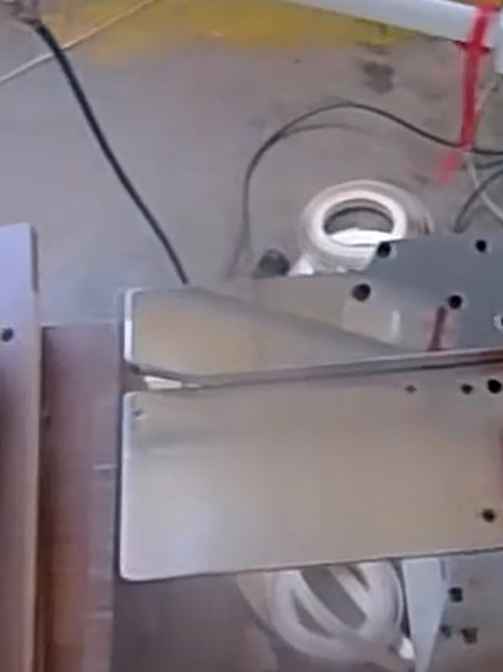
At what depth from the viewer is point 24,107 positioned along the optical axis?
7.123 ft

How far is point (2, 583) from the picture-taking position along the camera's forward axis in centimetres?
67.7

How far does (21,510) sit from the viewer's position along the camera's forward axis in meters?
0.697

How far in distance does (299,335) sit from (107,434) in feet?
0.812

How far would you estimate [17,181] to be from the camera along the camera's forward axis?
7.138 feet

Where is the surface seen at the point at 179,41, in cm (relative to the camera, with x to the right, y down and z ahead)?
(-15.1, -61.7, 214.5)

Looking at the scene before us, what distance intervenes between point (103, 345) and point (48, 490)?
0.357ft

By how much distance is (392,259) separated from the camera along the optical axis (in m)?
0.783

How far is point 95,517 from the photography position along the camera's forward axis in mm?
733

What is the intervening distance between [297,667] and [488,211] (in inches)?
34.60

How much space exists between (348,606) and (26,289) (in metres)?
0.883

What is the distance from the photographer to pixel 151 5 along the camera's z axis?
219.0cm

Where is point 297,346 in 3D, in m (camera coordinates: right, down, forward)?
(0.042, 0.009, 0.940)

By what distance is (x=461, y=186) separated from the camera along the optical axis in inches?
75.44

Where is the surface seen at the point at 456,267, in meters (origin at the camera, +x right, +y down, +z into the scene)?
(0.155, -0.052, 0.779)

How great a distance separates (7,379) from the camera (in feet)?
2.434
